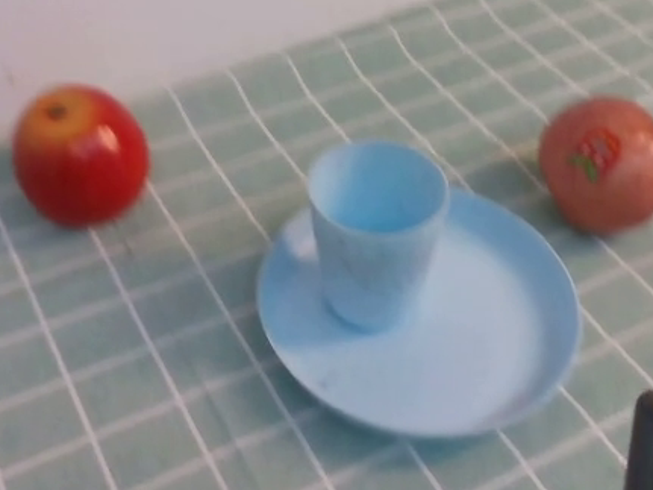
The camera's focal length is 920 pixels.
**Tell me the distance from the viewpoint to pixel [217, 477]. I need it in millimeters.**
approximately 464 millimeters

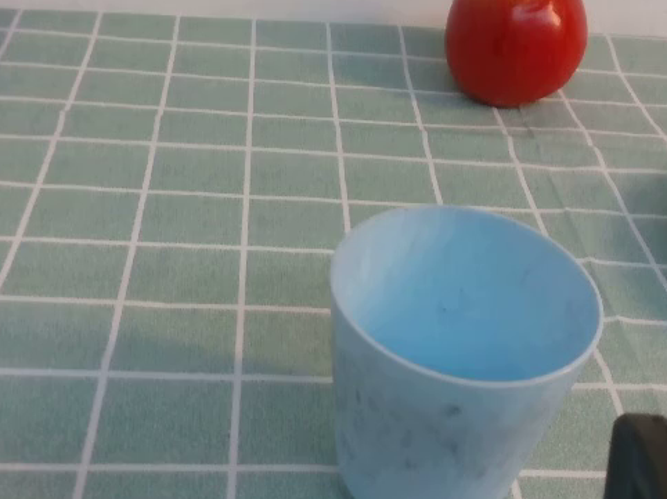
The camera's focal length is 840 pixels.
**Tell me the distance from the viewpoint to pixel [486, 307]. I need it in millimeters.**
approximately 269 millimeters

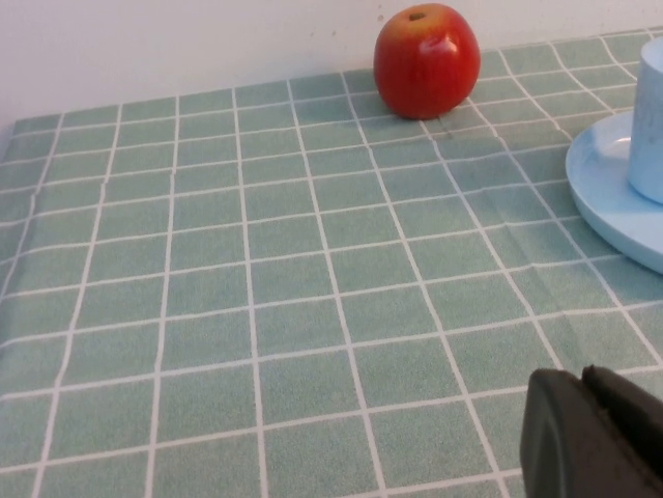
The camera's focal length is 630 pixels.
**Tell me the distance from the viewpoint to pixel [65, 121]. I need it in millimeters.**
approximately 521 millimeters

